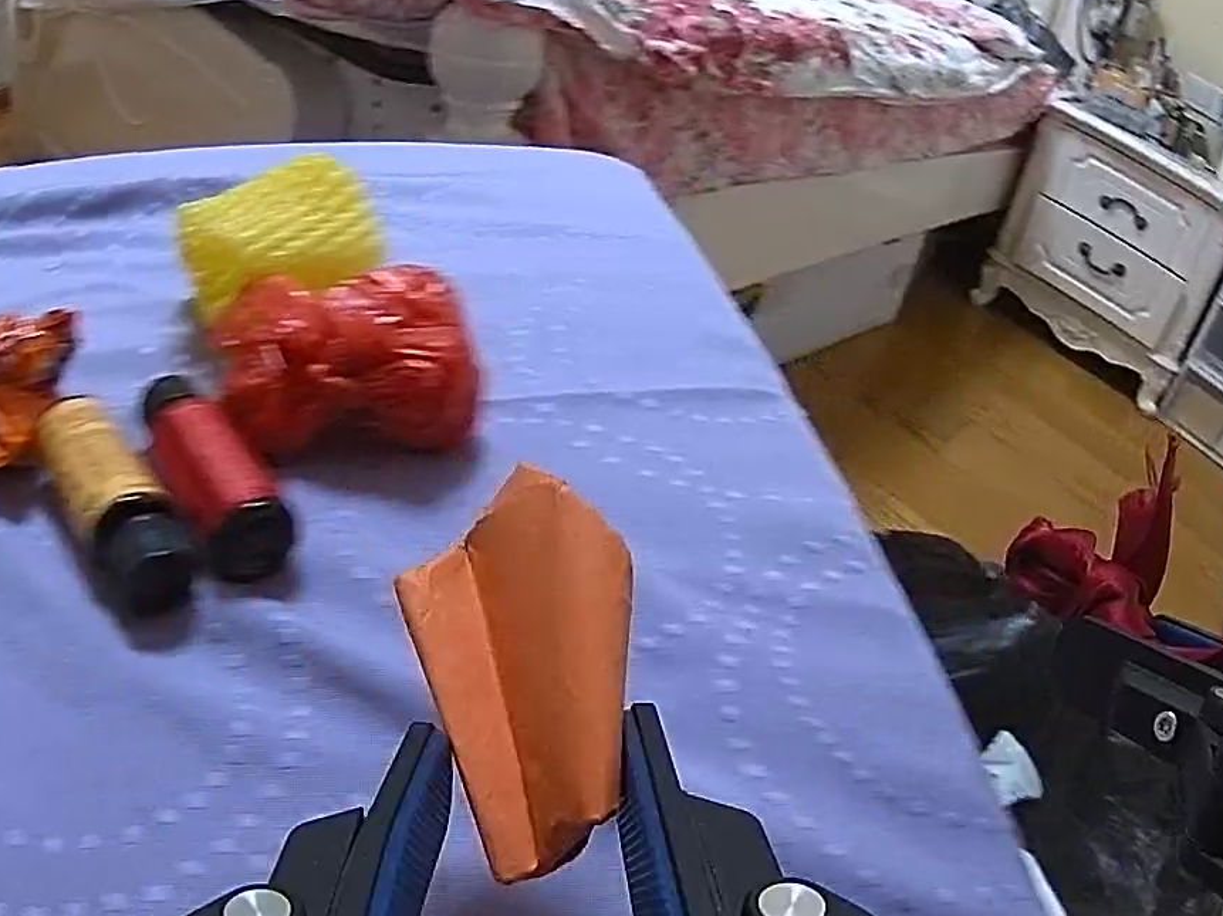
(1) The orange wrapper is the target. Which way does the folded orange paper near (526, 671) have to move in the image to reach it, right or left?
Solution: Left.
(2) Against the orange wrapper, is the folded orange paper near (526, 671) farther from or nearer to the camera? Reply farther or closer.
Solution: Closer.
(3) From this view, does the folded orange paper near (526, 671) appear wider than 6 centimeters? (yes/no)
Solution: No.
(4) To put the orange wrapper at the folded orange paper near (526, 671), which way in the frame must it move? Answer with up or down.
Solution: Down.
